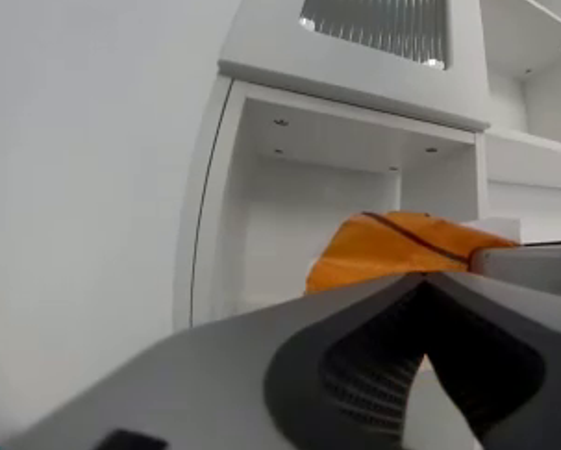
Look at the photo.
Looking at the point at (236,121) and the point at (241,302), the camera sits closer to the point at (236,121).
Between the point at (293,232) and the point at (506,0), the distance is 23.4 inches.
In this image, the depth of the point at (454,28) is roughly 9.6 inches.
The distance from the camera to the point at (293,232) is 18.6 inches.
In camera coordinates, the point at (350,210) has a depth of 18.6 inches.
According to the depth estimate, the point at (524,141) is 10.7 inches from the camera.
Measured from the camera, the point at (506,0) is 11.2 inches away.
